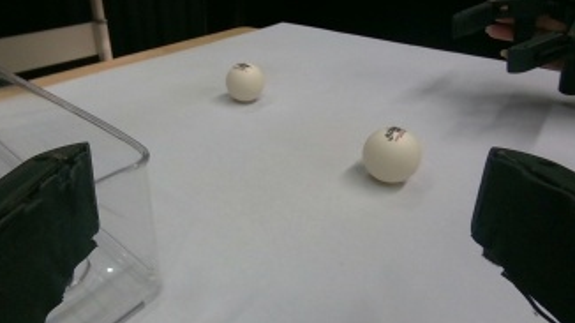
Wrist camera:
A gripper closing on the white ping-pong ball @ (392, 150) needs an opening of about 4 cm.
From where the picture was taken, the white ping-pong ball @ (392, 150) is about 26 cm away.
